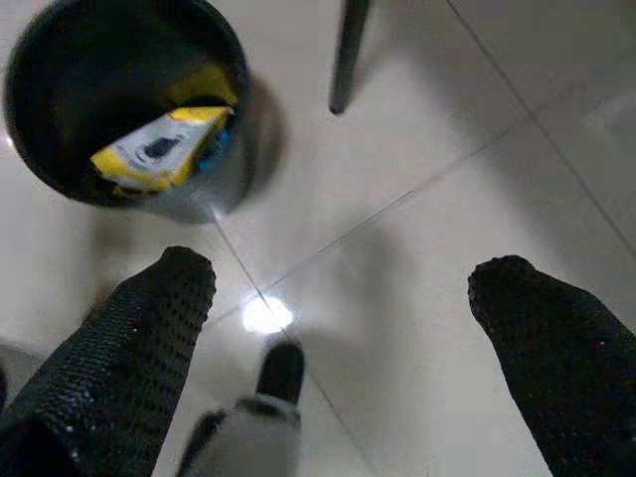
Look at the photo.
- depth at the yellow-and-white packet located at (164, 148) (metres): 0.567
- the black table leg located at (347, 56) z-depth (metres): 0.509
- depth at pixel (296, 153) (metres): 0.653
